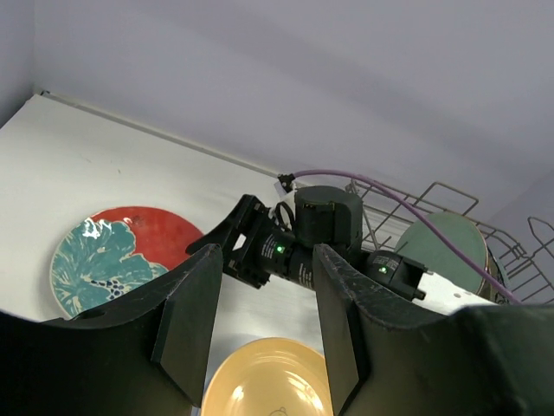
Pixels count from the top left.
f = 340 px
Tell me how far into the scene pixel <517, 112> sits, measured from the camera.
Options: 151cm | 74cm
74cm

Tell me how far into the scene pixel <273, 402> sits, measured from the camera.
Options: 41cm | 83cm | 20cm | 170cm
41cm

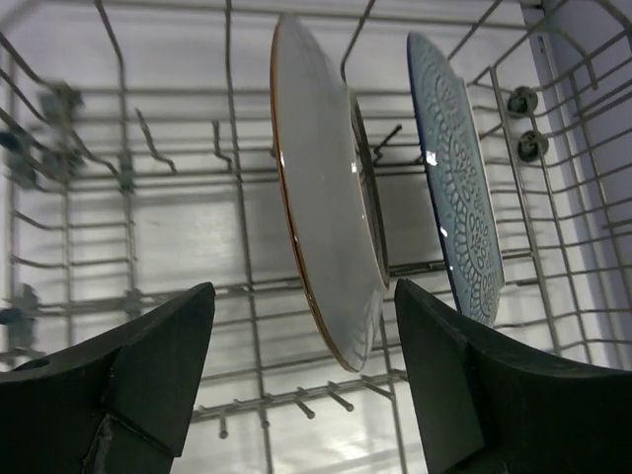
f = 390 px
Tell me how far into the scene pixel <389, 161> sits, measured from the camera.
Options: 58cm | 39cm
39cm

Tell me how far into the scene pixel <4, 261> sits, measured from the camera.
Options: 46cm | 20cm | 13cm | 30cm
30cm

